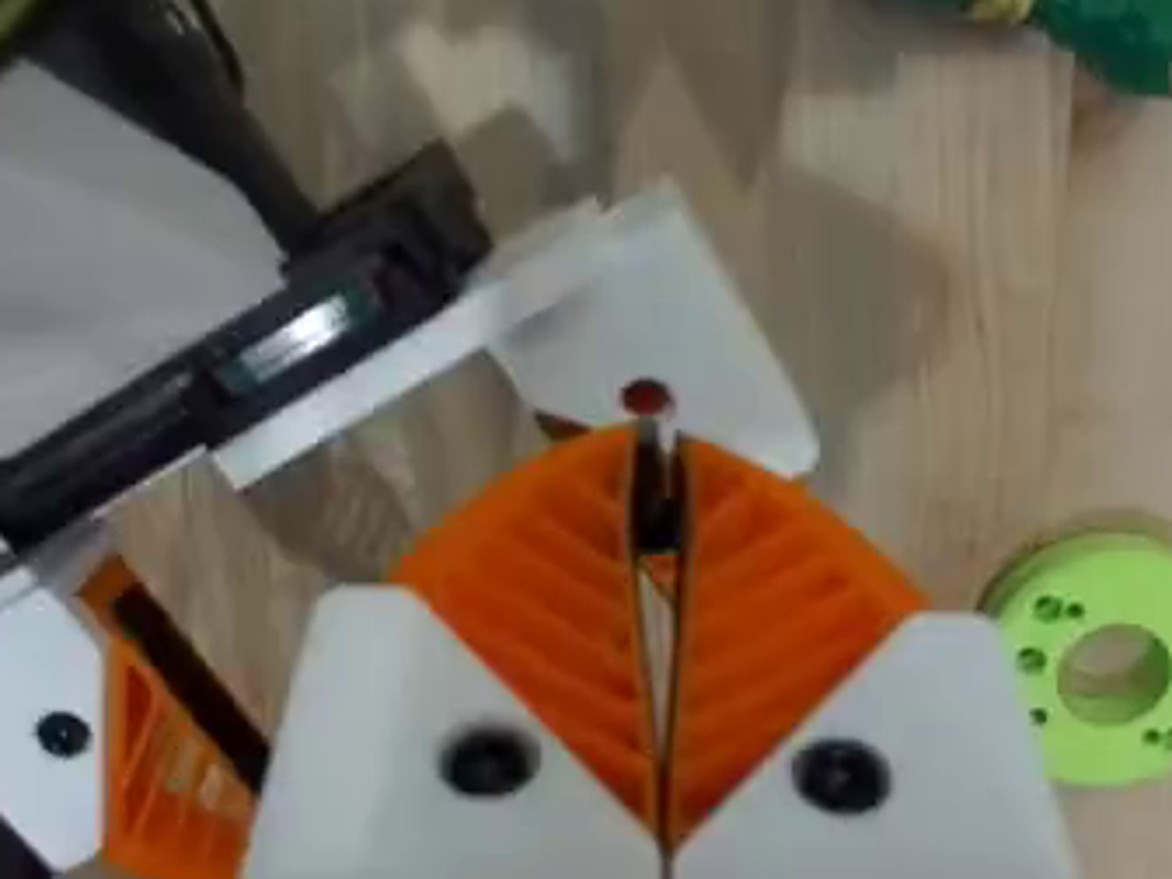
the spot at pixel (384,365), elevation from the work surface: 19.7 centimeters
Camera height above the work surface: 39.4 centimeters
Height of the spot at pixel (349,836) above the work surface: 30.7 centimeters
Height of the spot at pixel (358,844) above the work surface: 30.8 centimeters
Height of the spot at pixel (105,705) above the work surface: 18.2 centimeters
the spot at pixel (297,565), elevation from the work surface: 0.0 centimeters
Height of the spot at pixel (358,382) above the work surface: 19.7 centimeters
